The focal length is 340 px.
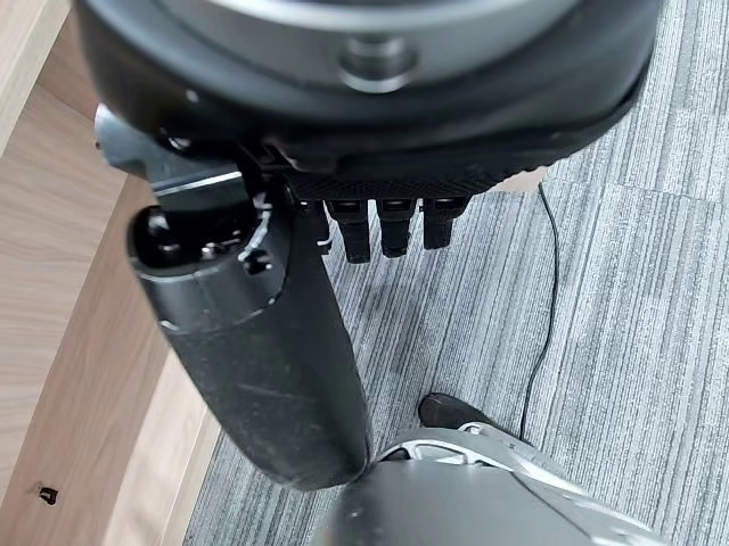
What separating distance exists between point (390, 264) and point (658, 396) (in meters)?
0.452

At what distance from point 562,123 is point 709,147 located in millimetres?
772

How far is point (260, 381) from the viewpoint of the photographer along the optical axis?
68mm

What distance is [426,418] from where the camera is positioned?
533 mm

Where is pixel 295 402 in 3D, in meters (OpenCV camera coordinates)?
(-0.014, 0.025, 0.073)

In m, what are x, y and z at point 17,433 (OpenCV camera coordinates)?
(-0.612, 0.266, 0.598)

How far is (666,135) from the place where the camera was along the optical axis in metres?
0.576

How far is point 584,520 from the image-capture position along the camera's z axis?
12.5cm

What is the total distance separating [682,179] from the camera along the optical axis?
558mm

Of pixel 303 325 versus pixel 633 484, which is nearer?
pixel 303 325

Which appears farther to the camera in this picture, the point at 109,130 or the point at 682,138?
the point at 682,138

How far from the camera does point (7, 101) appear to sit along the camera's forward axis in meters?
0.228

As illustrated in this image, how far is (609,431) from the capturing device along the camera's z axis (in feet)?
1.668

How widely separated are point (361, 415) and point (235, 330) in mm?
48

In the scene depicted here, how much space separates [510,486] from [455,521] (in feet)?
0.167

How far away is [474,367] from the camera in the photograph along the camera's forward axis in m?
0.558

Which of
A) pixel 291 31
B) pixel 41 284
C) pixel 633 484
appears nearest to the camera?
pixel 291 31
